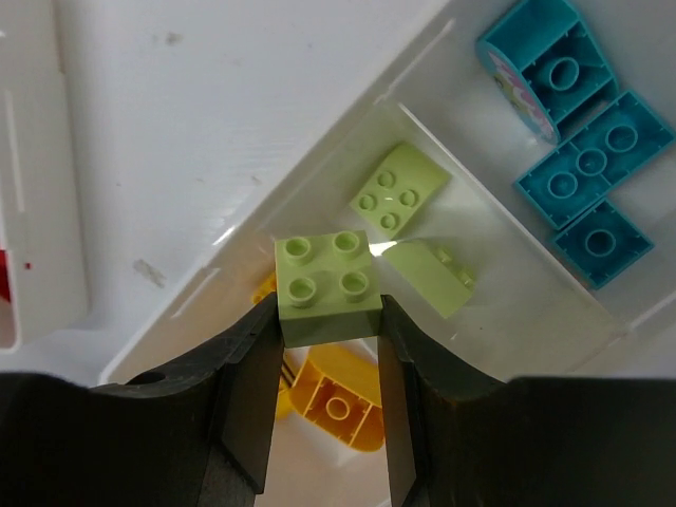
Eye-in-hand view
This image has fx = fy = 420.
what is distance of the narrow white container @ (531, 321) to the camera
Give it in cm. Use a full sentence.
Measured from the camera, the narrow white container @ (531, 321) is 22.7 cm away.
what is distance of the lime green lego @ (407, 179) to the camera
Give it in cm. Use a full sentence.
Measured from the camera, the lime green lego @ (407, 179) is 22.5 cm away.
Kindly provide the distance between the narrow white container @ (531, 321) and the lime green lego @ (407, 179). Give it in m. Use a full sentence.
The distance separating the narrow white container @ (531, 321) and the lime green lego @ (407, 179) is roughly 0.104 m.
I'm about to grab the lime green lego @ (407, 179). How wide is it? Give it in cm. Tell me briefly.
The lime green lego @ (407, 179) has a width of 3.1 cm.
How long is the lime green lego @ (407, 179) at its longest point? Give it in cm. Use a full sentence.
At its longest, the lime green lego @ (407, 179) measures roughly 4.8 cm.
